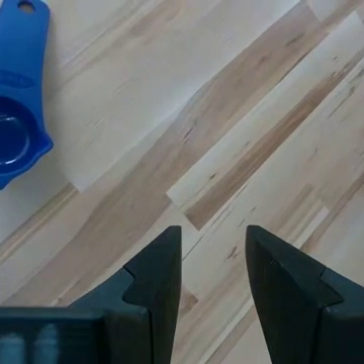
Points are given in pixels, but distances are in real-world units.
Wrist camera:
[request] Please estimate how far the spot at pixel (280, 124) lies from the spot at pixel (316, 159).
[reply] 5.3 cm.
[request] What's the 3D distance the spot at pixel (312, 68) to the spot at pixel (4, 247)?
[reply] 31.0 cm.
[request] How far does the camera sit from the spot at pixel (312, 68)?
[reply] 31.8 cm.
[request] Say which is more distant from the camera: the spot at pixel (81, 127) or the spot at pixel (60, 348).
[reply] The spot at pixel (81, 127).
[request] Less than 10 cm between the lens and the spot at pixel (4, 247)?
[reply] Nope.
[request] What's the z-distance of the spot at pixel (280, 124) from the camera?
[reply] 30.5 cm.
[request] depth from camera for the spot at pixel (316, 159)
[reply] 32.0 cm.
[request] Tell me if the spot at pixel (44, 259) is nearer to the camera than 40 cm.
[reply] Yep.
